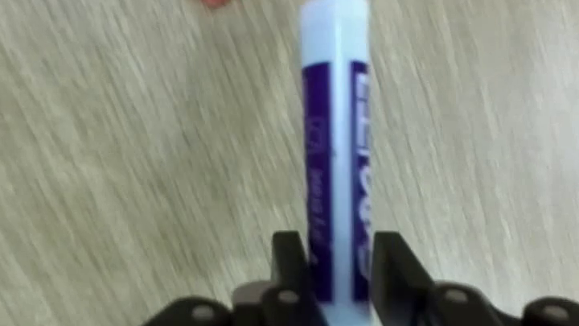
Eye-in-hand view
The real-world distance between the marker at [338, 156] and the surface at [526, 204] is approximately 9.4 cm.
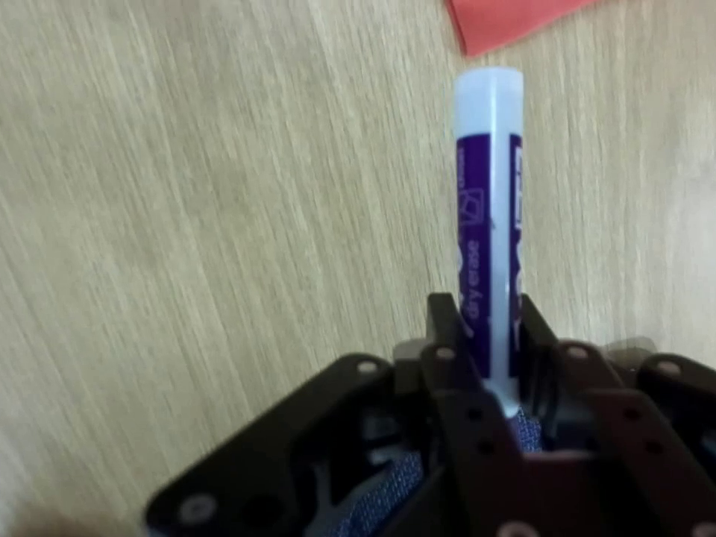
The real-world distance between the surface at [598, 329] and the purple-and-white dry erase marker at [485, 186] is approximately 17.0 cm.
